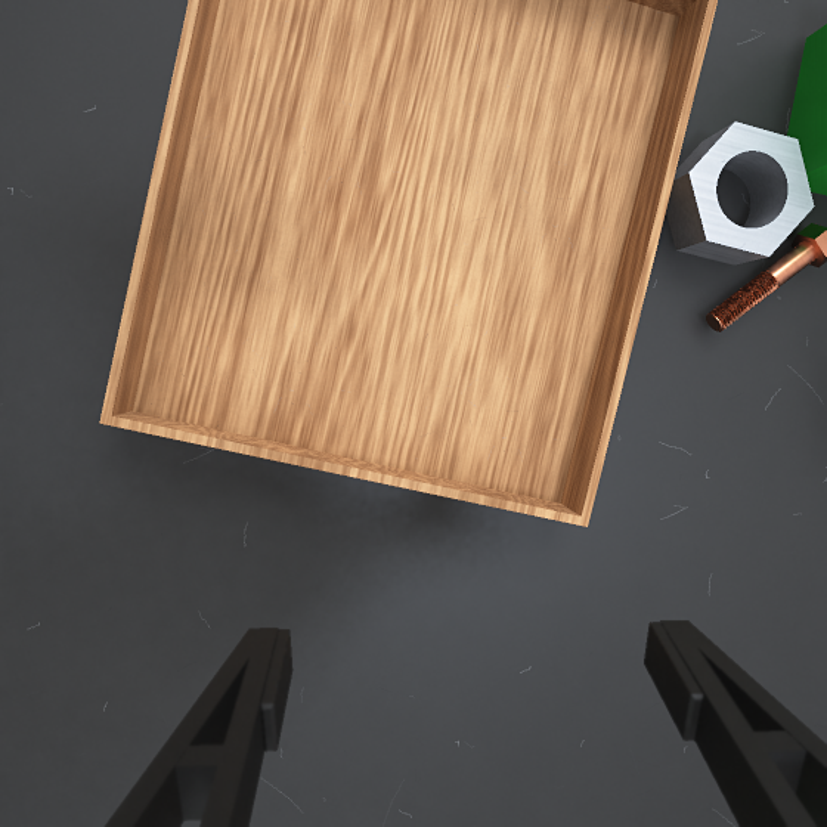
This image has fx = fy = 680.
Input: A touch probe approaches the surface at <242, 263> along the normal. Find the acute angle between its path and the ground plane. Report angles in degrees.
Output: 90
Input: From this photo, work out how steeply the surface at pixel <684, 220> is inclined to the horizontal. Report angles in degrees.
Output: 90
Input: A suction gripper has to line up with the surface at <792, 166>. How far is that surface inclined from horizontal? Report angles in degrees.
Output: 1
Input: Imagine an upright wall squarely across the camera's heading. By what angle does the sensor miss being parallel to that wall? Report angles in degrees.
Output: 82
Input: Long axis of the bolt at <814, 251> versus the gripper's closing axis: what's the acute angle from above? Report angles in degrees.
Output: 36
